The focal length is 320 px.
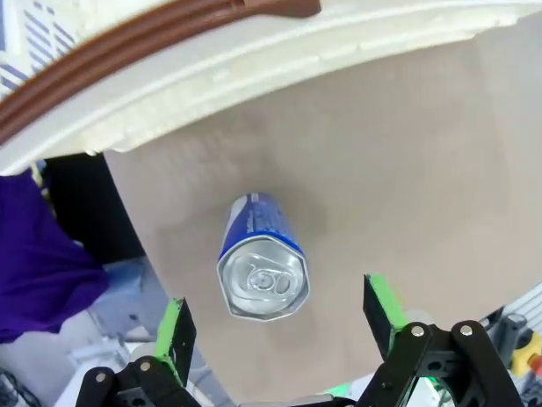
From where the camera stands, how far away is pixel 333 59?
206 mm

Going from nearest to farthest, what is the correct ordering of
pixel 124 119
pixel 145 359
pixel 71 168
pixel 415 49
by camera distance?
1. pixel 145 359
2. pixel 124 119
3. pixel 415 49
4. pixel 71 168

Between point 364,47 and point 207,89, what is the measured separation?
109mm

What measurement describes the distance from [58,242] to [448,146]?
0.82 meters

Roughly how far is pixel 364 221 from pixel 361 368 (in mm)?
187

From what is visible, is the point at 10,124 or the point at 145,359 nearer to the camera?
the point at 10,124

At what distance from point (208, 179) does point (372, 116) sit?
0.17 metres

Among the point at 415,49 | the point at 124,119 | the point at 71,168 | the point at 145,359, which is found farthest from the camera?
the point at 71,168

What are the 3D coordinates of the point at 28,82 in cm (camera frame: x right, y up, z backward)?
(-7.5, 3.8, -7.4)

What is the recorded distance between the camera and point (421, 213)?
0.31 metres

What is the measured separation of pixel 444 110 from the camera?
28.6cm

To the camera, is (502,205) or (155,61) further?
(502,205)

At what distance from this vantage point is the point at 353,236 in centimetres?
30.7

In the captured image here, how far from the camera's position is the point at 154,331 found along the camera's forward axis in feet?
4.18

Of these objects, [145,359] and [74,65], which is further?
[145,359]

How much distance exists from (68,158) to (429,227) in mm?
809

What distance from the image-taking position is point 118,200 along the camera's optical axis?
0.73 meters

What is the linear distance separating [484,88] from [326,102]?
0.19 meters

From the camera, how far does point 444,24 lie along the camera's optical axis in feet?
0.57

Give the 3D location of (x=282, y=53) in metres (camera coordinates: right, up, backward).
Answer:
(0.006, 0.073, -0.144)

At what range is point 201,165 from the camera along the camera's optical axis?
28.8 centimetres

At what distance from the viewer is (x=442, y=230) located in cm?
31.0

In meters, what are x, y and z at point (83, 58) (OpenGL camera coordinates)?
(-0.053, 0.042, -0.074)
